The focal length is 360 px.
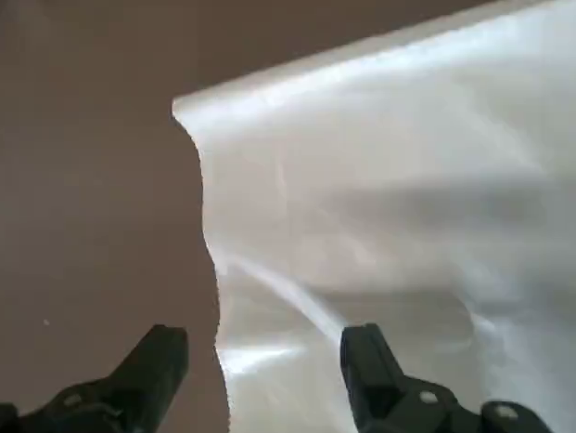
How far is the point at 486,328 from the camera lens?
0.211 meters

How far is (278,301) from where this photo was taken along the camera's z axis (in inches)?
10.95

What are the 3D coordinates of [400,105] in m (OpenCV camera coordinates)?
(0.069, -0.068, 0.219)

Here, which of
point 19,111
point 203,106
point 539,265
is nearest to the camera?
point 539,265

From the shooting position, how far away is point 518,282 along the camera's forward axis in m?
0.200

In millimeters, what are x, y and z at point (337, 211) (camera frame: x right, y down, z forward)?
(34, -3, 247)

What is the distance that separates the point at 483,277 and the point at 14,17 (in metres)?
0.537

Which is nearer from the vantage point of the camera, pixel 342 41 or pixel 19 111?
pixel 342 41

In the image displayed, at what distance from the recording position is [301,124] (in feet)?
0.828

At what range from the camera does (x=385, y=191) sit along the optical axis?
0.230 m

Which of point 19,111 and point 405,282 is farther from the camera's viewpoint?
point 19,111

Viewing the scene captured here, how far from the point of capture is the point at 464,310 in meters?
0.216

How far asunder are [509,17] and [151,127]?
0.277 metres

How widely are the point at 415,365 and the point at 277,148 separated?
0.175m

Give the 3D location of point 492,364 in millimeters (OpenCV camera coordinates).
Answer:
(122, 88, 211)

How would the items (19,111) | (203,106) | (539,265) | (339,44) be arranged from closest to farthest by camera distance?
1. (539,265)
2. (339,44)
3. (203,106)
4. (19,111)

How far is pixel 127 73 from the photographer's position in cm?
33.2

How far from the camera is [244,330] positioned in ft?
0.980

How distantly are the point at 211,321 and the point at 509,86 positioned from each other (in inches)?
10.90

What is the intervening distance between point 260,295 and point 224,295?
0.036 m

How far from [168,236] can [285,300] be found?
12.9cm

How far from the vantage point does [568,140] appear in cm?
18.2
